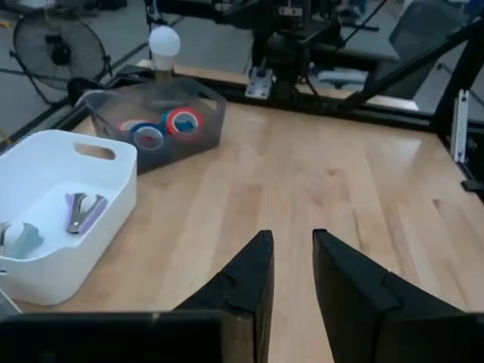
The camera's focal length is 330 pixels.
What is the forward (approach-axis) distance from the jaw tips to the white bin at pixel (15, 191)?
~26.5 cm
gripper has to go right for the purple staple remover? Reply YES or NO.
NO
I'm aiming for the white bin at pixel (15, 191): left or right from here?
left
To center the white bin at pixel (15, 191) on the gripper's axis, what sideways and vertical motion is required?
left 30.4 cm, then down 8.6 cm
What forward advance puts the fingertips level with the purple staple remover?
~25.7 cm
